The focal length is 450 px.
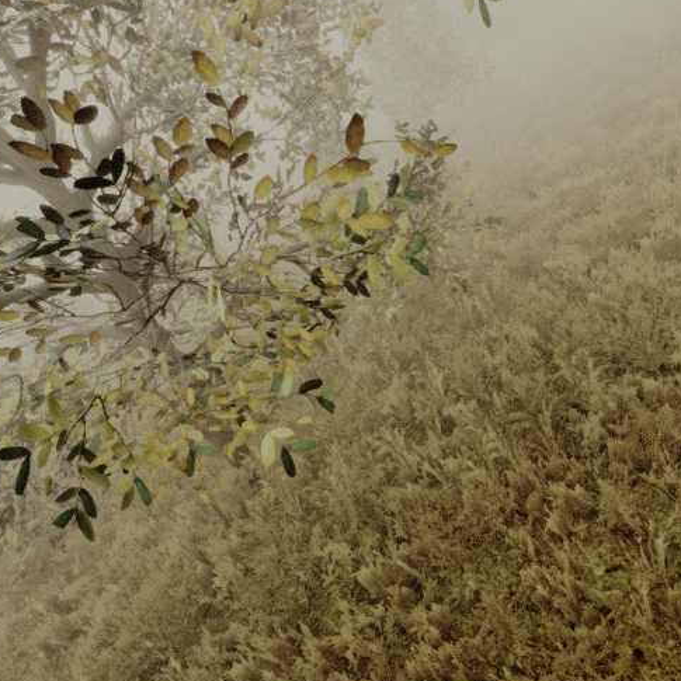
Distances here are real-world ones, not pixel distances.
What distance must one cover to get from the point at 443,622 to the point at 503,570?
600mm

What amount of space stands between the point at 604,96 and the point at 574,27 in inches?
571

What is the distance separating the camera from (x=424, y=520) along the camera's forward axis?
12.1 feet

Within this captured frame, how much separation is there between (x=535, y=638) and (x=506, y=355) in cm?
257

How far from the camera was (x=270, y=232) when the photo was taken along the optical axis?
5.48 ft

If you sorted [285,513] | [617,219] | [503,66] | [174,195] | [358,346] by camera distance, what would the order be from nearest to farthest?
[174,195], [285,513], [617,219], [358,346], [503,66]

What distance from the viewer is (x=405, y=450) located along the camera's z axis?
460 centimetres

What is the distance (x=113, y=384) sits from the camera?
11.3 meters

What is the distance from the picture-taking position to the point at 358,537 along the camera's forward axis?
4.08m

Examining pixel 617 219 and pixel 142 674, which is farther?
pixel 617 219

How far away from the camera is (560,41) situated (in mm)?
17990

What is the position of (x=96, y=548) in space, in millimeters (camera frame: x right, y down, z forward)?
(-3207, 2689, 6182)

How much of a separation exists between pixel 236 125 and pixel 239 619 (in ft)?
14.9

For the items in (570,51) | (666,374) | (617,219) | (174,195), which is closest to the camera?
(174,195)

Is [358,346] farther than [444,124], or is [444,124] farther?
[444,124]

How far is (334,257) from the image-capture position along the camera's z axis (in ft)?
5.49

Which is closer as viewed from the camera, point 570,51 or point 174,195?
point 174,195

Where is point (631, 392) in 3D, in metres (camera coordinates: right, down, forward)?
(2.50, 0.43, 3.94)

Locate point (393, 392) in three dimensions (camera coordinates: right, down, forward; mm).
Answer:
(619, 576, 5297)

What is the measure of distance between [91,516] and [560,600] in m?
2.90

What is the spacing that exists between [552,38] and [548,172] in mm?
16248

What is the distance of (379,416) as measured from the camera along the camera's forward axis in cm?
551

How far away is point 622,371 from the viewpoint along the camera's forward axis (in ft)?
14.9
